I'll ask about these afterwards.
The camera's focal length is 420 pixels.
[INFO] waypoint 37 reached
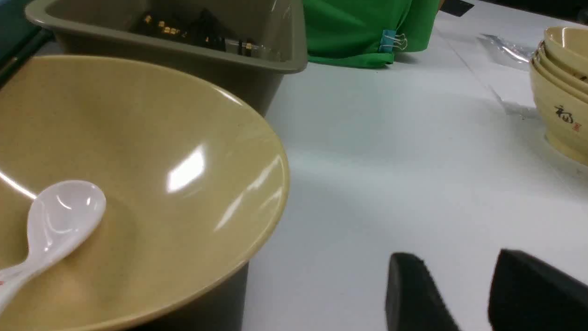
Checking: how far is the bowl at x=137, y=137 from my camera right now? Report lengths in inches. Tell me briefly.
That's 12.2 inches.
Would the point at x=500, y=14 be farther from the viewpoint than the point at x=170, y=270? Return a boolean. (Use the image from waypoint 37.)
True
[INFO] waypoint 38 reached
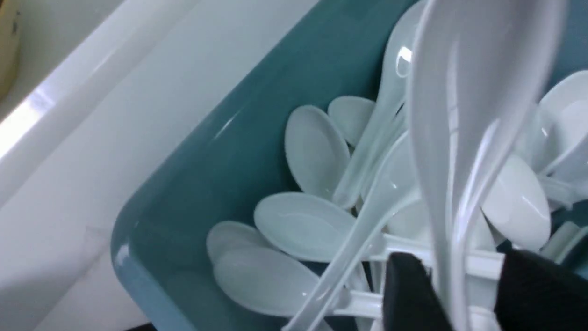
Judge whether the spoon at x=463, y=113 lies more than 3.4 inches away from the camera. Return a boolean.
True
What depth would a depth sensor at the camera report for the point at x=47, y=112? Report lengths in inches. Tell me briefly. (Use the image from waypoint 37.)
Maybe 11.6 inches.
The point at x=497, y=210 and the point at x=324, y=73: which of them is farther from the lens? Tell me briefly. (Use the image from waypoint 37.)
I think the point at x=324, y=73.
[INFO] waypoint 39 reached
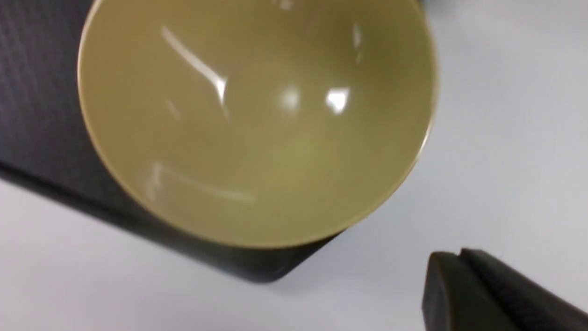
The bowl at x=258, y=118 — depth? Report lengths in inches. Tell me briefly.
I'd estimate 13.2 inches.
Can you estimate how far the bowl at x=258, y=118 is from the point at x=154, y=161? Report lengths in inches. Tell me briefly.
Estimated: 3.5 inches.
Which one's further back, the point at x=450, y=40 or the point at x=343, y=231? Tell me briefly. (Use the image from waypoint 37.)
I think the point at x=450, y=40.
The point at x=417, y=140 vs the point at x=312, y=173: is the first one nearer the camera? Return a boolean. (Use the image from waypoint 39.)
True
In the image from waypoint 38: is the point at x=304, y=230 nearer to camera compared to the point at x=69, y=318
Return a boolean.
True
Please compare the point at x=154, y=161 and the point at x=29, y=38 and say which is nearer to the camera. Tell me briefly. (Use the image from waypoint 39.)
Should be the point at x=154, y=161.
